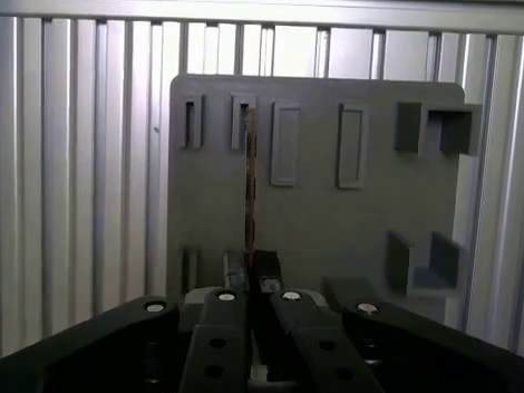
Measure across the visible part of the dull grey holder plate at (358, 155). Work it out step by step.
Physical size: about 20.5 cm
Opposite edges: (170, 177), (454, 202)
Apparent size = sqrt((454 - 170)^2 + (202 - 177)^2) = 285 px
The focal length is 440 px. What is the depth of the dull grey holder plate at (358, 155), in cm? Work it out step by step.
Depth = focal length * physical size / apparent size = 440 * 20.5 / 285 = 31.6 cm
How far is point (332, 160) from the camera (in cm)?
31.1
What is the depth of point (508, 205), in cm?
31.9
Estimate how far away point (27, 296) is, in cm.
33.6
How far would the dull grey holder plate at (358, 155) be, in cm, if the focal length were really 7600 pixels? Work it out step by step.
Depth = focal length * physical size / apparent size = 7600 * 20.5 / 285 = 546.7 cm
